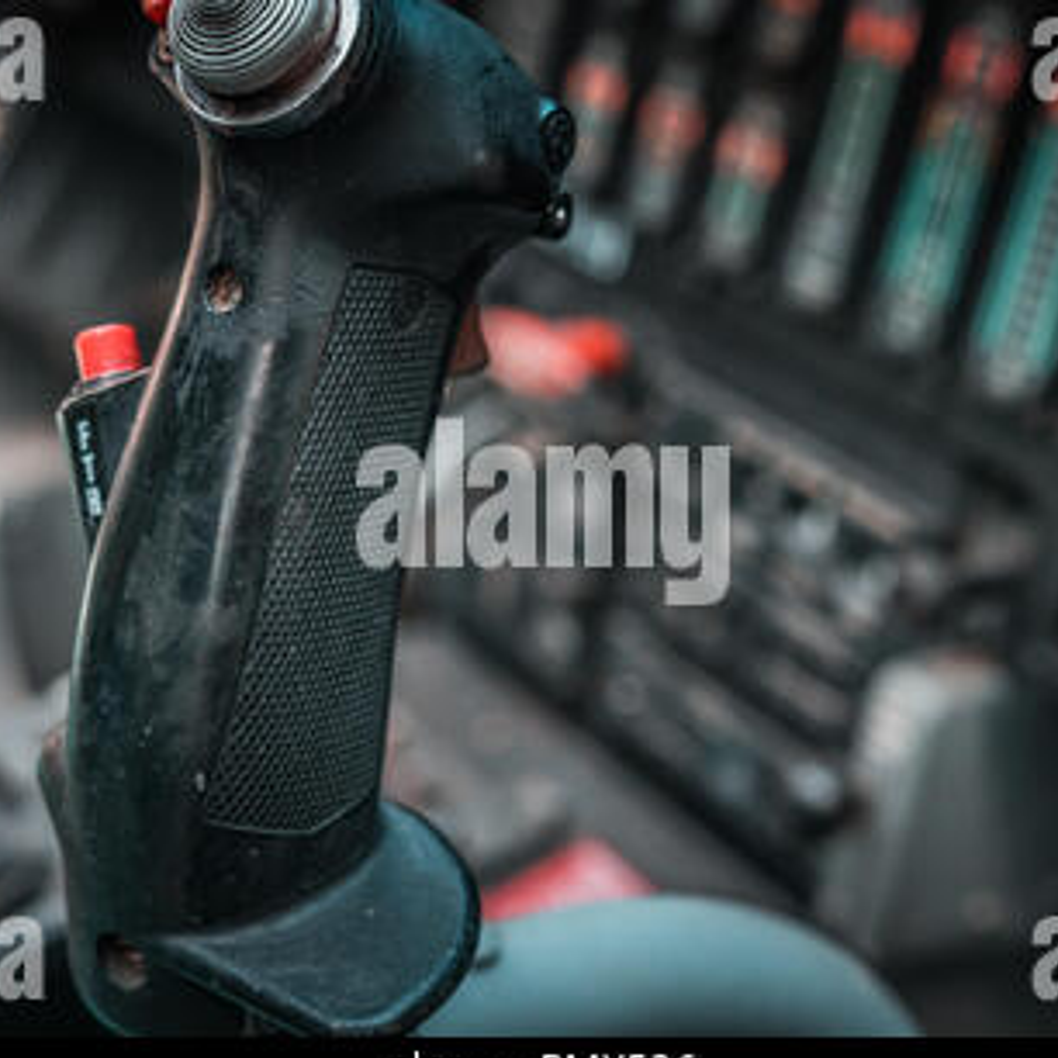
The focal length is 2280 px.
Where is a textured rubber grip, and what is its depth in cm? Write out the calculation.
Position in the image: (330, 582)
Edge pixels: (274, 831), (399, 278)
Size in pixels = √((399 − 274)² + (831 − 278)²) = 567 px
Real size ≈ 9.2 cm
Distance = focal length × real size / size in pixels = 2280 × 9.2 / 567 = 37.0 cm
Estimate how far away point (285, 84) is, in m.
0.345
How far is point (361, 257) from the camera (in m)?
0.359
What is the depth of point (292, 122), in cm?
34.6
